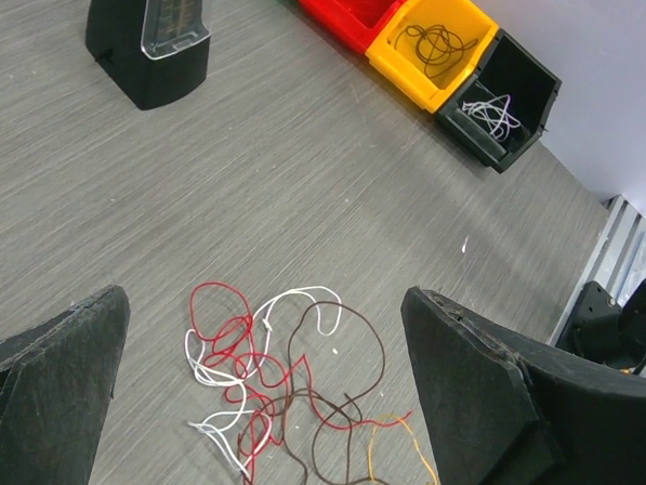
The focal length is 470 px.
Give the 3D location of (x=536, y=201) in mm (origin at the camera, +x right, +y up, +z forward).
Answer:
(301, 58, 693)

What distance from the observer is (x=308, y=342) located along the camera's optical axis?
0.450 metres

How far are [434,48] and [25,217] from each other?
0.594 m

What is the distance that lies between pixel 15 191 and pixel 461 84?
1.693 feet

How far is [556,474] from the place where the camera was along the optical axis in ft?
0.246

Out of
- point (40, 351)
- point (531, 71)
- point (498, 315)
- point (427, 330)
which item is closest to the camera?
point (40, 351)

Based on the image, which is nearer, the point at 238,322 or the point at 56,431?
the point at 56,431

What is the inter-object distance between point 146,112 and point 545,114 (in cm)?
52.3

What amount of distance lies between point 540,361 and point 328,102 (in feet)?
1.767

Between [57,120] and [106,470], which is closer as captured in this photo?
[106,470]

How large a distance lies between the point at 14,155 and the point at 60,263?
0.111 meters

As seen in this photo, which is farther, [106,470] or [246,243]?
[246,243]

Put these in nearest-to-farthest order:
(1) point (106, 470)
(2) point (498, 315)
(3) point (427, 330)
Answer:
(3) point (427, 330) → (1) point (106, 470) → (2) point (498, 315)

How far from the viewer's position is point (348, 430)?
0.434 meters

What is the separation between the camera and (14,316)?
34.6cm

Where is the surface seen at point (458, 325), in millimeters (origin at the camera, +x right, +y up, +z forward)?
(31, -19, 111)

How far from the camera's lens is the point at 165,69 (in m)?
0.441

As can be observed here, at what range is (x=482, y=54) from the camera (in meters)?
0.631

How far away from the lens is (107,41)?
0.438 m

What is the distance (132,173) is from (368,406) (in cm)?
31.8

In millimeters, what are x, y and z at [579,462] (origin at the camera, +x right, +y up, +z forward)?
(36, -31, 70)

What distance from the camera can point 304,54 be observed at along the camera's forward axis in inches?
23.79

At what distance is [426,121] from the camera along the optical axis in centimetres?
65.8
